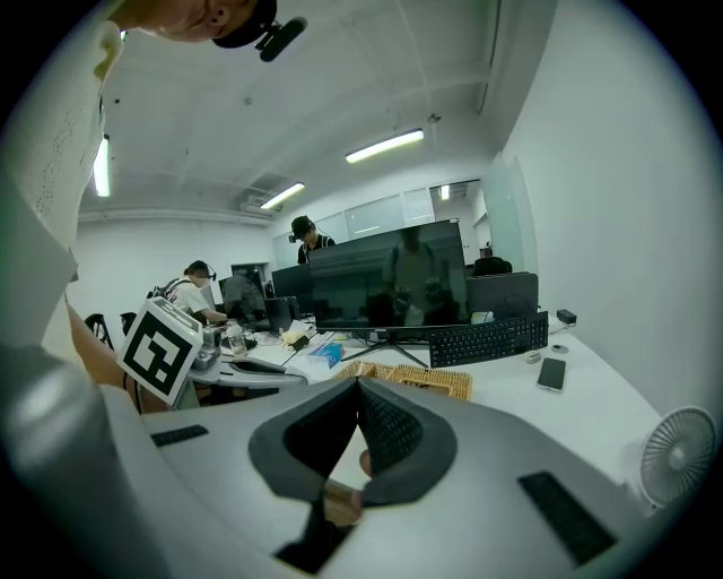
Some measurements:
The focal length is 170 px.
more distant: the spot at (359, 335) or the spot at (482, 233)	The spot at (482, 233)
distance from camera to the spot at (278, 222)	4.1 meters
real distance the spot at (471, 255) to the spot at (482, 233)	0.4 meters
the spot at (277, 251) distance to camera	4.3 meters
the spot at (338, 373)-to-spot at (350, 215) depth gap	2.8 meters
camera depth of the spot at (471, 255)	2.8 meters
